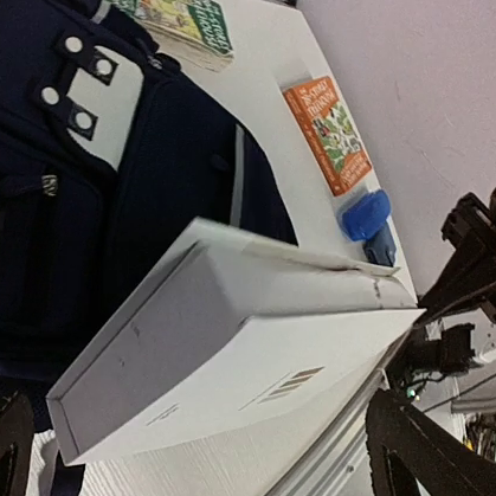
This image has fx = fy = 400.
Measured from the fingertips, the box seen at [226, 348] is four centimetres away.
